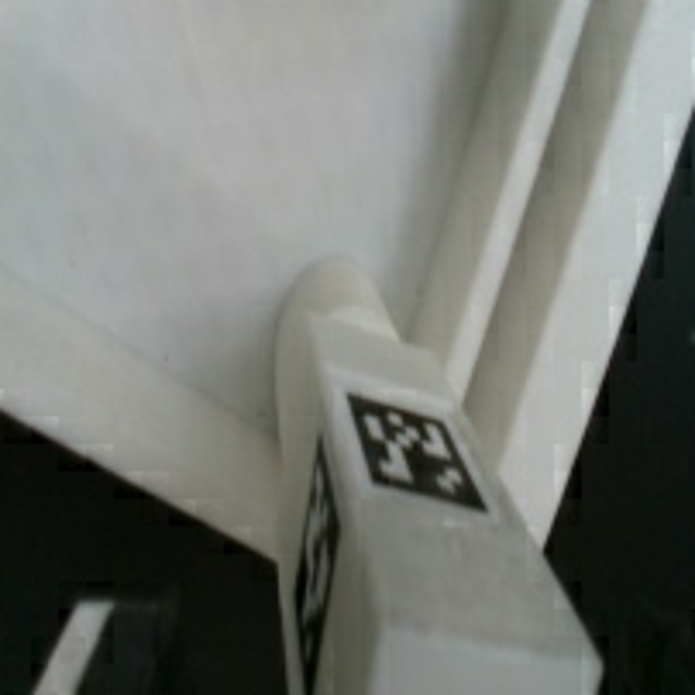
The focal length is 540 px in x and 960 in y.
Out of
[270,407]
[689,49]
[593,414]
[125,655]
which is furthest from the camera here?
[593,414]

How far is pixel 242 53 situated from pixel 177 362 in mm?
48

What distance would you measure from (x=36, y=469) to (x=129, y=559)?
0.089 ft

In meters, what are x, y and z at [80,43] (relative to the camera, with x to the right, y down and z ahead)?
(-0.061, -0.039, 0.127)

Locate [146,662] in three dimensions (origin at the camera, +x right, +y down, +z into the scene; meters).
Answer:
(-0.027, 0.024, 0.075)

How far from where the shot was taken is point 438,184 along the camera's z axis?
149mm

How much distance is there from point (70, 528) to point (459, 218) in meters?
0.115

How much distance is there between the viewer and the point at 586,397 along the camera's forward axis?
13.9 centimetres

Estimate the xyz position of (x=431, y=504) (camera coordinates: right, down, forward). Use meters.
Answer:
(0.013, 0.013, 0.081)

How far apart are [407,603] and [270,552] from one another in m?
0.073

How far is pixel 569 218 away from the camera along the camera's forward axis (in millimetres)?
133

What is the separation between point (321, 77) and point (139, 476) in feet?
0.227

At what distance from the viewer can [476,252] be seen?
5.27 inches

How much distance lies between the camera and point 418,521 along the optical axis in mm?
77

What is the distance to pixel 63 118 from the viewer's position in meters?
0.129

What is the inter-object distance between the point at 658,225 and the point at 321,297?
110 millimetres

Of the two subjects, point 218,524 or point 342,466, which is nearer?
point 342,466

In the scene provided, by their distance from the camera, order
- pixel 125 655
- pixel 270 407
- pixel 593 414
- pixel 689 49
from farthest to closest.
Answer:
1. pixel 593 414
2. pixel 270 407
3. pixel 689 49
4. pixel 125 655

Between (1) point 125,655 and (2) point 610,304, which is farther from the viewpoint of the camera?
(2) point 610,304

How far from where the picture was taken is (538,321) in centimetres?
13.7

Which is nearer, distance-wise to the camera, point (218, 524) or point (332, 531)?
point (332, 531)

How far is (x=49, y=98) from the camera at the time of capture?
5.02 inches

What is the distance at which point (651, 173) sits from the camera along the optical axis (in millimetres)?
130
